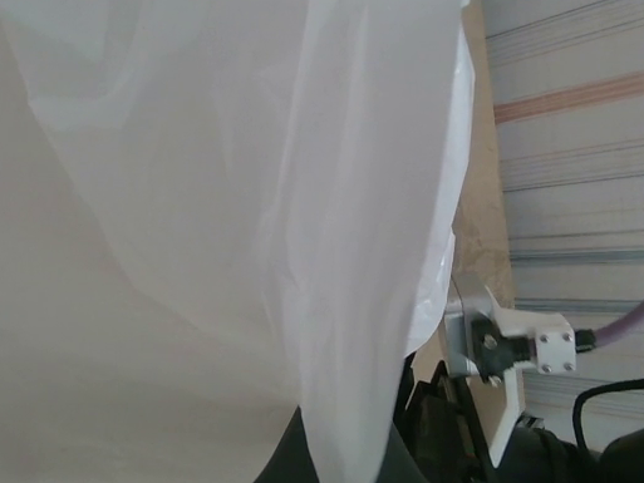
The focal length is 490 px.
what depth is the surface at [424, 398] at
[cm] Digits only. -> 25
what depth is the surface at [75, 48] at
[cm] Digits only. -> 24
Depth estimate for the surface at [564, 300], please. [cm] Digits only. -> 71
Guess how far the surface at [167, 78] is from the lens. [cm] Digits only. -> 25
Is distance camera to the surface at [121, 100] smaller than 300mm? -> Yep
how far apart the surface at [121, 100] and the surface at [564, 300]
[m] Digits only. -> 0.67
